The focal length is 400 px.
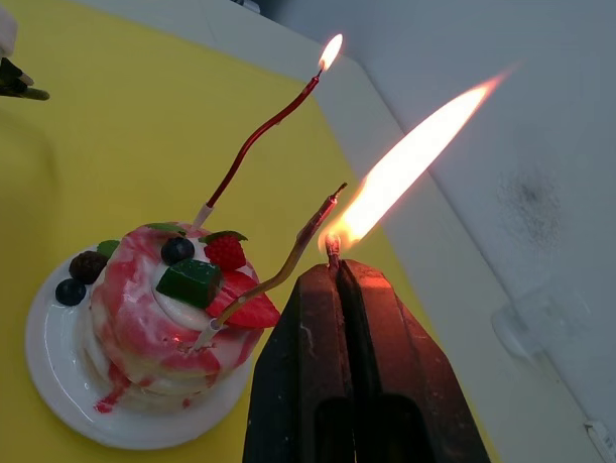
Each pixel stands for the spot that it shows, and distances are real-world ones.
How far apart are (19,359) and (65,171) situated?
5.04 inches

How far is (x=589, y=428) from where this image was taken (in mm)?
539

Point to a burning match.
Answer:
(330, 247)

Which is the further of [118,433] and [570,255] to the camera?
[570,255]

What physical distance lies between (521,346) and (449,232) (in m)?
0.198

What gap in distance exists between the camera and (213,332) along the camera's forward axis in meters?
0.159

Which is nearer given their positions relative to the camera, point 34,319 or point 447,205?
point 34,319

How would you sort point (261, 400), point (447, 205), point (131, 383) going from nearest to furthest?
point (261, 400) → point (131, 383) → point (447, 205)

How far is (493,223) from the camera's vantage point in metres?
0.654

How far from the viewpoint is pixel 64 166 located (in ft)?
0.861

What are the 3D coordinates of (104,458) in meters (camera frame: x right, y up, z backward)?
(-0.098, -0.109, -0.185)

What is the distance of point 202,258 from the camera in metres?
0.178

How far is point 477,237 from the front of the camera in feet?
2.206

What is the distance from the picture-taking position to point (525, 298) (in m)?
0.608

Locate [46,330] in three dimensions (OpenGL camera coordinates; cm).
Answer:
(-12.8, -4.8, -18.8)

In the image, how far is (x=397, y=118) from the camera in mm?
803

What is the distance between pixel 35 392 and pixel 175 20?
1.518 feet

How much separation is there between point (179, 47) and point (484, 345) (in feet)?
1.681
